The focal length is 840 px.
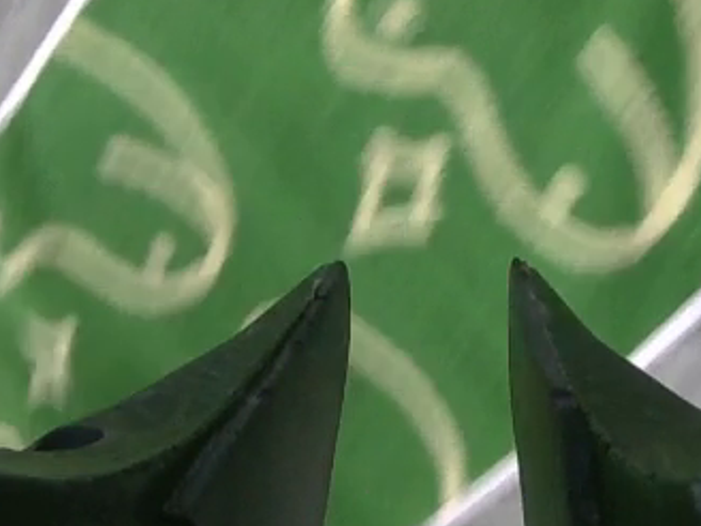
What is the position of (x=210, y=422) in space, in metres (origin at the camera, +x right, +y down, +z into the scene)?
(-0.013, 0.015, 0.083)

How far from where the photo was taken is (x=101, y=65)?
337mm

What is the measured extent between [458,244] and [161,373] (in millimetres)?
139

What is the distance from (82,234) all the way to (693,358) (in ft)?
0.786

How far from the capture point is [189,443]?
7.7cm

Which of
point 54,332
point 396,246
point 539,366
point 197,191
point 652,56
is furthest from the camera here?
point 54,332

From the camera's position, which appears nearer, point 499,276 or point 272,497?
point 272,497

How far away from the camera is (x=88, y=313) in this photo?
1.185ft

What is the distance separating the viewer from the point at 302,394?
0.366 ft

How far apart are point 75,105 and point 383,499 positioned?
0.640 feet

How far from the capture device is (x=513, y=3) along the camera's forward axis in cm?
25.6

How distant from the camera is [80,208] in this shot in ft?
1.161

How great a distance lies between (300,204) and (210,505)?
0.775ft

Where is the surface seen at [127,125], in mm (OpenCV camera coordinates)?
(-86, -54, 337)

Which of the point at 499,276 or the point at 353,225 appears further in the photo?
the point at 353,225

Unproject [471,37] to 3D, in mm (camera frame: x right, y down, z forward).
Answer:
(39, -73, 266)

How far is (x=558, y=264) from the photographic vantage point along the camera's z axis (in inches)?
10.61

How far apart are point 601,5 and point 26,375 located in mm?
290

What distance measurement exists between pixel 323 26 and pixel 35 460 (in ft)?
0.788

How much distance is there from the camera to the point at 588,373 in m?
0.093

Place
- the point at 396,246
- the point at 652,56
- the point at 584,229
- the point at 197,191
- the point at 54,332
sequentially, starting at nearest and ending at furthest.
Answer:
the point at 652,56 → the point at 584,229 → the point at 396,246 → the point at 197,191 → the point at 54,332

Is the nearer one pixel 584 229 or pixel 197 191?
pixel 584 229

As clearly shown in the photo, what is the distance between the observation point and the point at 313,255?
0.309 meters
